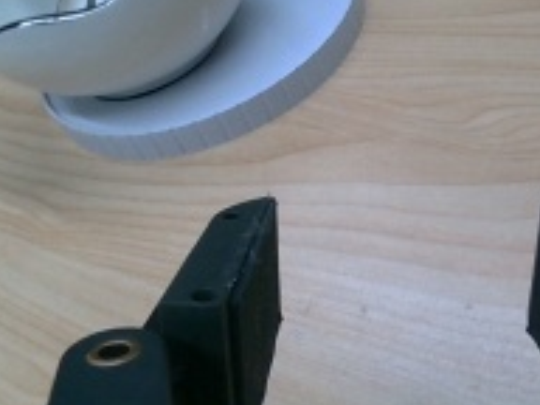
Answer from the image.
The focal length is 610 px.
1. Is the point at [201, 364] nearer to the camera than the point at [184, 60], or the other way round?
point at [201, 364]
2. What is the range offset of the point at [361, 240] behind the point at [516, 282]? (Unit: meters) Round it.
0.03
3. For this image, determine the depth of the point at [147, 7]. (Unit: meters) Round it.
0.24
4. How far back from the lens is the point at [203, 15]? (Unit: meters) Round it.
0.25
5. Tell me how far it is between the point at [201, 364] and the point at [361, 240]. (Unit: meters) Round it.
0.14
